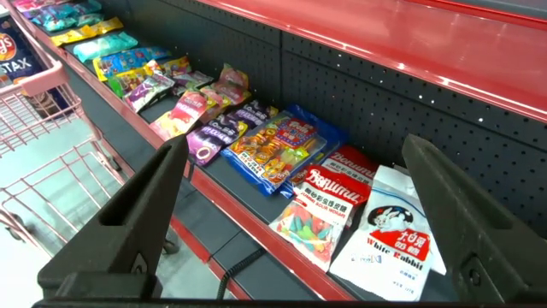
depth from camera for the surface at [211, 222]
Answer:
0.993m
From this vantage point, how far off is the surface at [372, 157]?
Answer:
0.643m
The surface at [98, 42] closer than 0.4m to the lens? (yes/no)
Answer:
no
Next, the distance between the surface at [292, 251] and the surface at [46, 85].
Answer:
0.542m
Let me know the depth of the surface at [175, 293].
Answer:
0.953m
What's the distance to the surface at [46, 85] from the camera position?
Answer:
0.511m
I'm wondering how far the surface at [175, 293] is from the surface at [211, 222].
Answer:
0.262m
